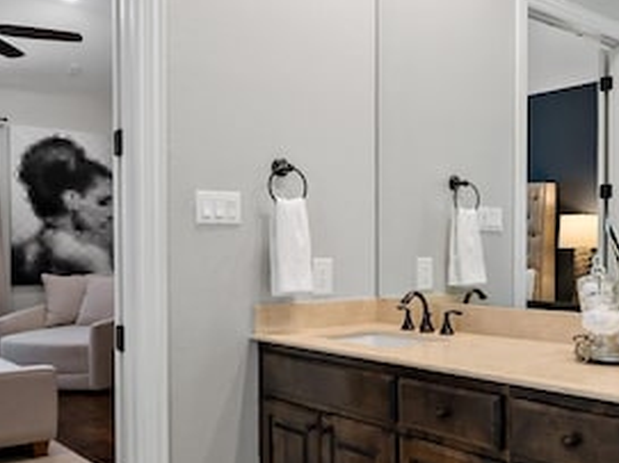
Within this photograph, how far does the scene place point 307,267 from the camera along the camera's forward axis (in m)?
2.49

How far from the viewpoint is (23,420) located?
4.16 meters

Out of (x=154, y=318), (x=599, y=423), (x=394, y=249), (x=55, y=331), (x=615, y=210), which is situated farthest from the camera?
(x=55, y=331)

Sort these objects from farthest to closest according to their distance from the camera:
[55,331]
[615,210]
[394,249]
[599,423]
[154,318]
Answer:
[55,331], [394,249], [154,318], [615,210], [599,423]

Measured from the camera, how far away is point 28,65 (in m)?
6.63

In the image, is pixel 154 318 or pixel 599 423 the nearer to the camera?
pixel 599 423

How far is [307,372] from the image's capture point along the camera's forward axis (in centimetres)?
225

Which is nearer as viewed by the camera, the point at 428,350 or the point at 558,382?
the point at 558,382

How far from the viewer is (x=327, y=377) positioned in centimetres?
215

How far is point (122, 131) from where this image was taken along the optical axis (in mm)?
2389

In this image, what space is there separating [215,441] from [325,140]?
1.08 m

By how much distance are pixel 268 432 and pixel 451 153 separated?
1153 mm

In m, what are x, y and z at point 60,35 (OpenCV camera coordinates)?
(-1.29, -1.06, 4.38)

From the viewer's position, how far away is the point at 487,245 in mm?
2495

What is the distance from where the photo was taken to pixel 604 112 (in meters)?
1.99

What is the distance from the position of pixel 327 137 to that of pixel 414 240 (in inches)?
19.3

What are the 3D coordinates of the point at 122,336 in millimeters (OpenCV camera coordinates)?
(-540, 320, 2382)

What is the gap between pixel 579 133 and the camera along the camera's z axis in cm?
210

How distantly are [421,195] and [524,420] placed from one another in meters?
1.33

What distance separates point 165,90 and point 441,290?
116 centimetres

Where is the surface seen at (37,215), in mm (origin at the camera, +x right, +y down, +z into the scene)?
(-2360, -134, 7338)

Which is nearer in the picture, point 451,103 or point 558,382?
point 558,382

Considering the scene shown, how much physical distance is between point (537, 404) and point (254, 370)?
4.06ft
